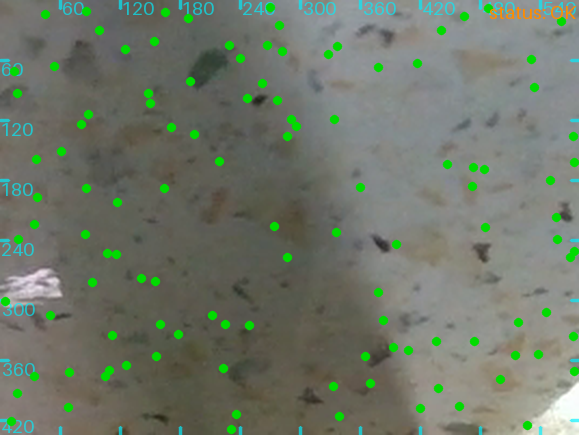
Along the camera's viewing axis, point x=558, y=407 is three inches out.
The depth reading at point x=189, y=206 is three inches.
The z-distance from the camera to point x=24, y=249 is three inches.
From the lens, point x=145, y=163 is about three inches away.
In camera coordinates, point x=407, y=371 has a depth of three inches.
